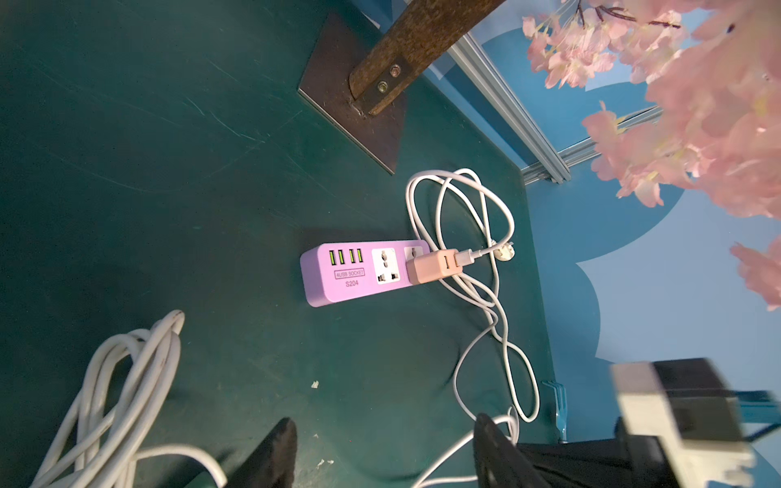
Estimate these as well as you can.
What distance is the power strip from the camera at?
9.9 inches

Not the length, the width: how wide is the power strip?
1.9 inches

